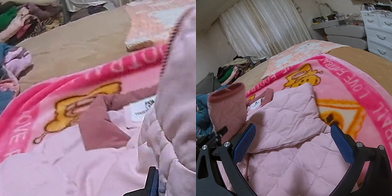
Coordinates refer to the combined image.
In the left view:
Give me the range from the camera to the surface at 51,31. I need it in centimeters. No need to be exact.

Approx. 156 centimeters.

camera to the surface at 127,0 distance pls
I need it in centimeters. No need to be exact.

Approx. 240 centimeters.

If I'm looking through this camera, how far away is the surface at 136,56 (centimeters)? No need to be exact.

Approx. 53 centimeters.

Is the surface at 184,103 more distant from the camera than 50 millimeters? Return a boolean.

True

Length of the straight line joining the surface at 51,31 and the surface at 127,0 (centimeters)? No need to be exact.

Approx. 122 centimeters.

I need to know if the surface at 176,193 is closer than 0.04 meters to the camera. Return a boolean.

False

